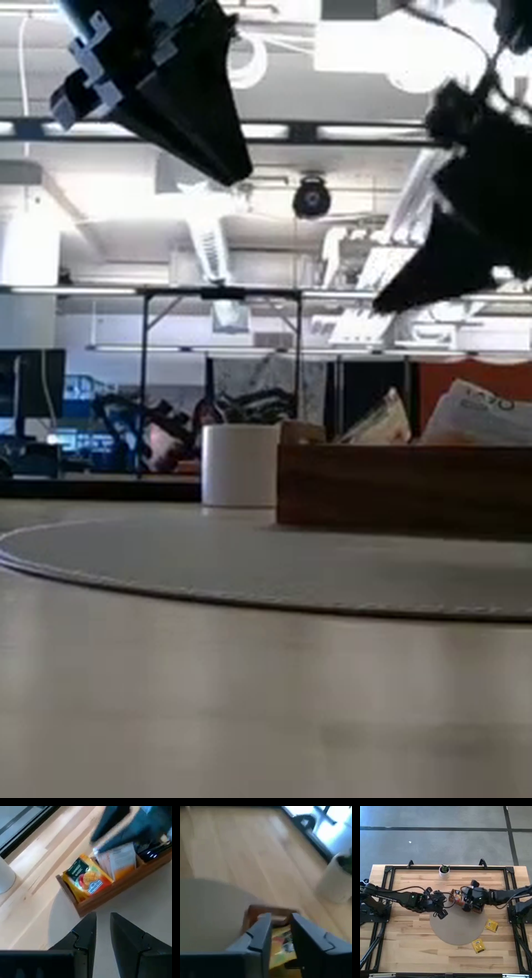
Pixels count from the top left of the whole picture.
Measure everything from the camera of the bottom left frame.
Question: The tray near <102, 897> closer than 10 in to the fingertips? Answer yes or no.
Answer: yes

